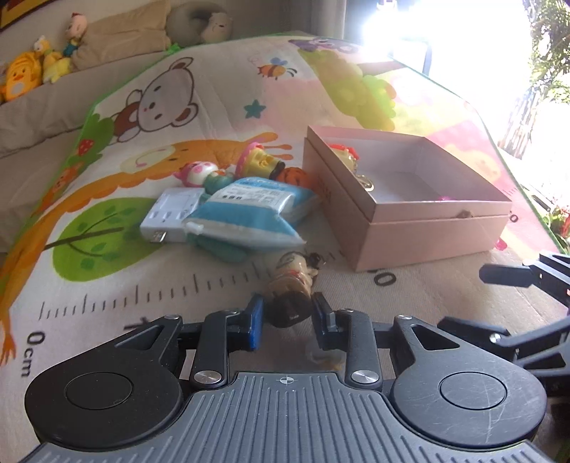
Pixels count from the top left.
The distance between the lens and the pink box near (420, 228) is 20.3cm.
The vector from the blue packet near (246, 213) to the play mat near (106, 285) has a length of 13.8cm.
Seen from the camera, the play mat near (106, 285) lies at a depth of 18.9cm.
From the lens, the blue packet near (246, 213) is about 19.4cm away.
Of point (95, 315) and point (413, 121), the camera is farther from point (413, 121).
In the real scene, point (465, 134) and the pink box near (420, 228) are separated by 42.6cm, point to point.
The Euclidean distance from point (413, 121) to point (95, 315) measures 60.6cm.
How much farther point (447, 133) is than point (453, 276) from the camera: 23.8cm.
